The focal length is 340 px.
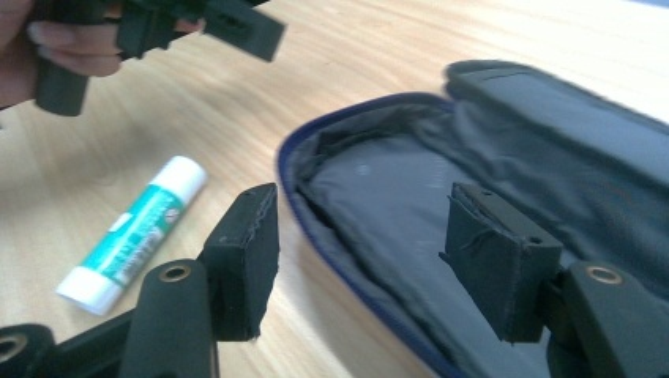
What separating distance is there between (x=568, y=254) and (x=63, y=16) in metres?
0.294

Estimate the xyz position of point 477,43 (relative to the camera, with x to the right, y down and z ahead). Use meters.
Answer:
(0.138, -0.140, 0.328)

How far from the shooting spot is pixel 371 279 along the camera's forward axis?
6.50 inches

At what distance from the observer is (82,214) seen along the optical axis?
0.224m

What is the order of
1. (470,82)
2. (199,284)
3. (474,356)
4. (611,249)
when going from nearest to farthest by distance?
1. (199,284)
2. (474,356)
3. (611,249)
4. (470,82)

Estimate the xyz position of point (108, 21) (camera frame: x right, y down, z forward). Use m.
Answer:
(-0.129, -0.096, 0.194)

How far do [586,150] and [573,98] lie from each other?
0.085 m

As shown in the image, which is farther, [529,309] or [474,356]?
[474,356]

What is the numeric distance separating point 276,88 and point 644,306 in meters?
0.290

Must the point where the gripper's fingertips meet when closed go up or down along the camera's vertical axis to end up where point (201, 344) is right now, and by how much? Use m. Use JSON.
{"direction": "down", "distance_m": 0.016}

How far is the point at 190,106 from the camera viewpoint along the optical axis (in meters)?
0.298

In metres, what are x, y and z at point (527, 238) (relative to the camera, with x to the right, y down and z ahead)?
(0.039, 0.010, 0.069)

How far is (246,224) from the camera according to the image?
77 millimetres

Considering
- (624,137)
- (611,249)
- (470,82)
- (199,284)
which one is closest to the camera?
(199,284)

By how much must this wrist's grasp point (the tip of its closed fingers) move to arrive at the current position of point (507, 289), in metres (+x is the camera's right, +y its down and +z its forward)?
(0.028, 0.015, -0.041)

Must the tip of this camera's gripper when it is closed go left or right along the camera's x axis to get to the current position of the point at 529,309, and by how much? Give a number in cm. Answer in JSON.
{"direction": "right", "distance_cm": 3.2}

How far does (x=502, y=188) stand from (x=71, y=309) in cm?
24.7

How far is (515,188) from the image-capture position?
0.650ft

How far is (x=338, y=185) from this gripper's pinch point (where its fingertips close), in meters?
0.092

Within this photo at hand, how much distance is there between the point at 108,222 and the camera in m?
0.218

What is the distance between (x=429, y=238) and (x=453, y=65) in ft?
0.438

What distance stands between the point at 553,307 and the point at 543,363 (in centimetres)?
8.4

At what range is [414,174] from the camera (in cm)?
21.1

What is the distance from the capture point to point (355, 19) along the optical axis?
38.5cm

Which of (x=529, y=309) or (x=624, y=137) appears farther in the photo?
(x=624, y=137)

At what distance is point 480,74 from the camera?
239 mm

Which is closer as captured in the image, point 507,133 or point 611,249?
point 611,249
